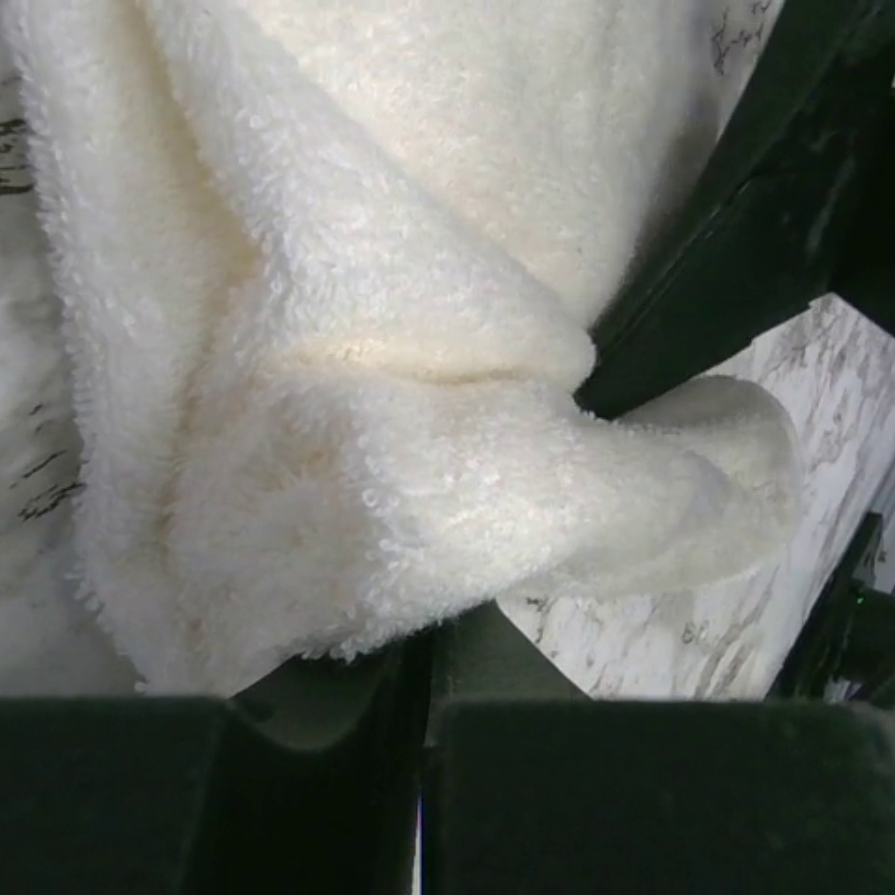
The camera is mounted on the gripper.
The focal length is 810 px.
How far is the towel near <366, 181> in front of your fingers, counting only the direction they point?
0.8 centimeters from the fingertips.
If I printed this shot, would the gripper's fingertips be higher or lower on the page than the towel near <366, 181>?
The gripper's fingertips are lower in the shot.
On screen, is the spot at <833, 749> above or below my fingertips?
The spot at <833, 749> appears below the fingertips in the image.
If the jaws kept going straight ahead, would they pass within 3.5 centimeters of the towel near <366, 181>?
No.
